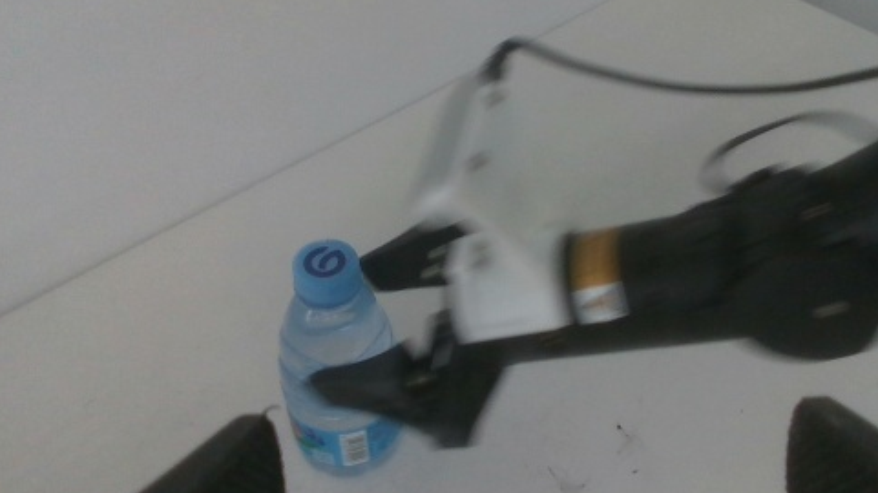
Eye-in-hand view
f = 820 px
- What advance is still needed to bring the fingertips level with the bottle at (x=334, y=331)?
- 25.7 cm
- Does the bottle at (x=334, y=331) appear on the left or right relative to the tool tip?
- left
